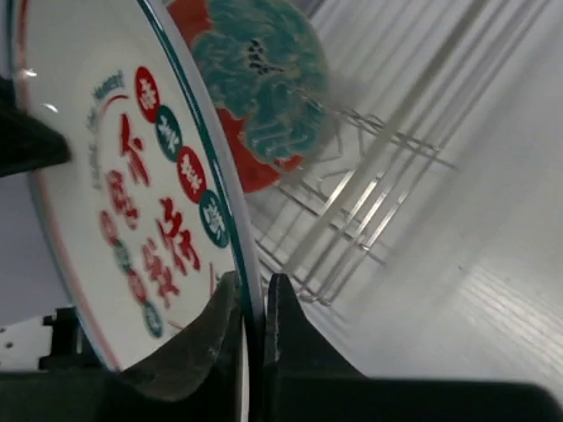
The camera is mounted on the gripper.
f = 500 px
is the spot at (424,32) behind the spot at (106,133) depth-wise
yes
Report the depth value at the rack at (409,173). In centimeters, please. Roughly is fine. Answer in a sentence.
The rack at (409,173) sits about 47 centimetres away.
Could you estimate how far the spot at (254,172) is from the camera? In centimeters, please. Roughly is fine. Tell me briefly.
53 centimetres.
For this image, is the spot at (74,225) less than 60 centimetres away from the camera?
yes
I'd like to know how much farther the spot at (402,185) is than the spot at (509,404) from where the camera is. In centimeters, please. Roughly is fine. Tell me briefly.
About 44 centimetres further away.
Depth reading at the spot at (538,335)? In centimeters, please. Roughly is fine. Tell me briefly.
Estimated at 34 centimetres.
